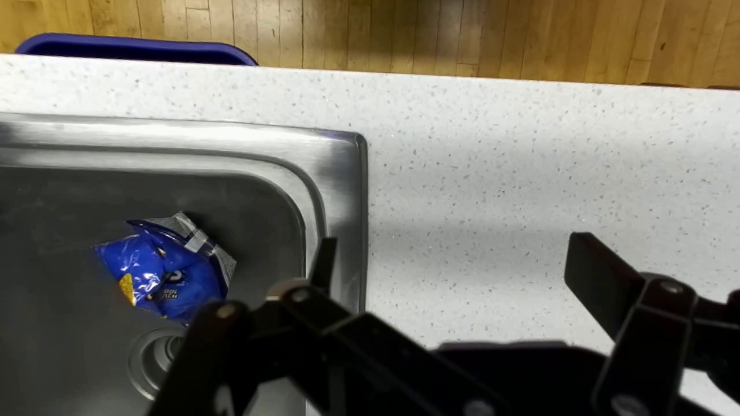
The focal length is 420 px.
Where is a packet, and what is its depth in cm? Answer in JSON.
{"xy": [165, 271], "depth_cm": 41.0}
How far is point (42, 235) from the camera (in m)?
0.463
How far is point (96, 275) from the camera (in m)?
0.484
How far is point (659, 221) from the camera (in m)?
0.342
